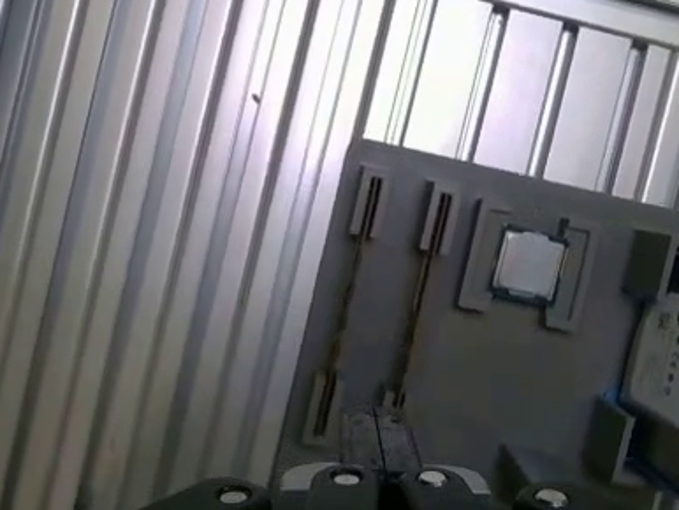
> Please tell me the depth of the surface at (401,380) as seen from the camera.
36.9 centimeters
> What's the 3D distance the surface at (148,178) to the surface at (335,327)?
12.8 centimeters
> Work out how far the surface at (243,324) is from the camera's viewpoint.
37.7 centimeters
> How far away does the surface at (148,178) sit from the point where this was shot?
36.8 centimeters
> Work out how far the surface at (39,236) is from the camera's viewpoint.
36.7 centimeters
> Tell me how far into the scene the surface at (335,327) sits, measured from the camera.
37.4 centimeters
